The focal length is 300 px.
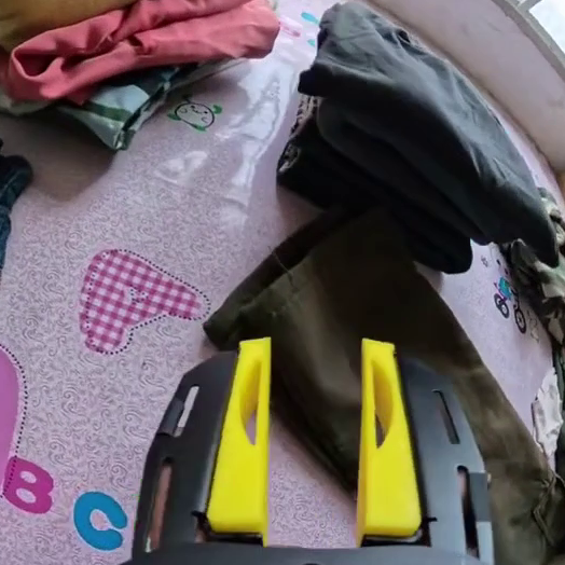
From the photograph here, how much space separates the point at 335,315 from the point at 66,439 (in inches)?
10.37

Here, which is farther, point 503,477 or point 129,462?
point 503,477

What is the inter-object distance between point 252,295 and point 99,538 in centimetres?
24.6

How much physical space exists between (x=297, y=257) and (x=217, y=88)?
0.302 meters

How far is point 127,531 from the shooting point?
16.6cm

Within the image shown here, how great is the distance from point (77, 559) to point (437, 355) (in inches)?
16.87

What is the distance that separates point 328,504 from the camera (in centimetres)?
23.3

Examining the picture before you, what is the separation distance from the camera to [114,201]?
0.280 metres

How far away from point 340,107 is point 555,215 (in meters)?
0.680

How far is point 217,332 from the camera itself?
0.250 metres

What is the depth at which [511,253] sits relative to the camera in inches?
22.05

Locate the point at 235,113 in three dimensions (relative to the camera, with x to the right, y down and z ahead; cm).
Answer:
(-6.6, -23.6, 39.6)

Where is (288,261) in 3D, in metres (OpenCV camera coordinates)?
(0.006, -0.021, 0.303)

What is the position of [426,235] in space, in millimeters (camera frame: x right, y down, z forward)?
(187, -68, 377)

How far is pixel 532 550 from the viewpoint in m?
0.267

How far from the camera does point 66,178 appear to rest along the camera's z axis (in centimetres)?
27.0

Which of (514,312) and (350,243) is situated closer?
(350,243)

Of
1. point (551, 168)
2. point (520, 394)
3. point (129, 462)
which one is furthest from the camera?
point (551, 168)

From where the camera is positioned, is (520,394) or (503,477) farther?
(520,394)

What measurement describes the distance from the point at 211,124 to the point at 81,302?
0.270 metres

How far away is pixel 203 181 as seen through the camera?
327mm

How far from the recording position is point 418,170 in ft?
0.957

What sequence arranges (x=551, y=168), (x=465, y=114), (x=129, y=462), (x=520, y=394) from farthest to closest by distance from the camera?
1. (x=551, y=168)
2. (x=520, y=394)
3. (x=465, y=114)
4. (x=129, y=462)
